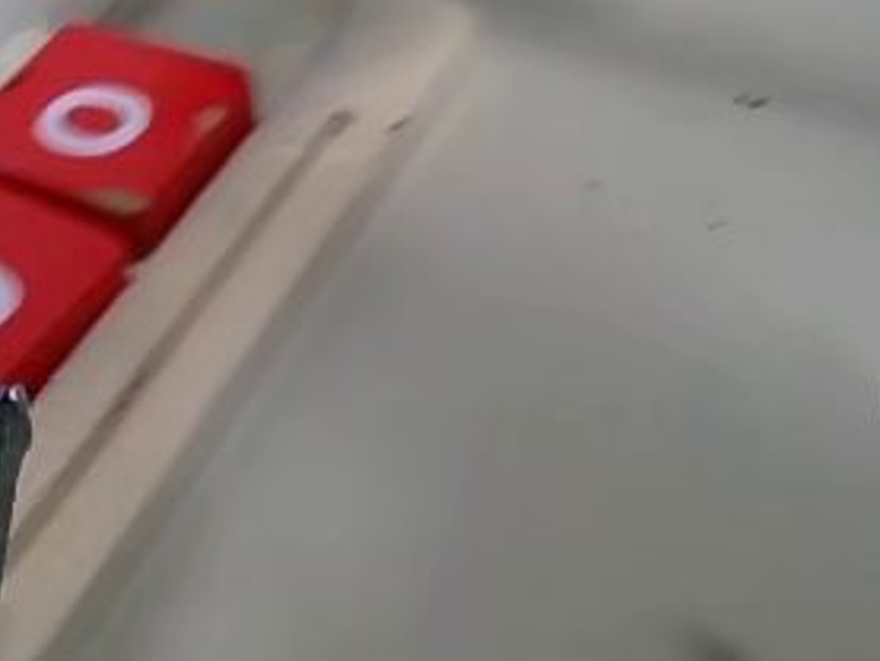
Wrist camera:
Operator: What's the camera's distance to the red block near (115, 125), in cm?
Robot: 16.9cm
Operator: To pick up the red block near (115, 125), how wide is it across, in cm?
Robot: 3.2cm
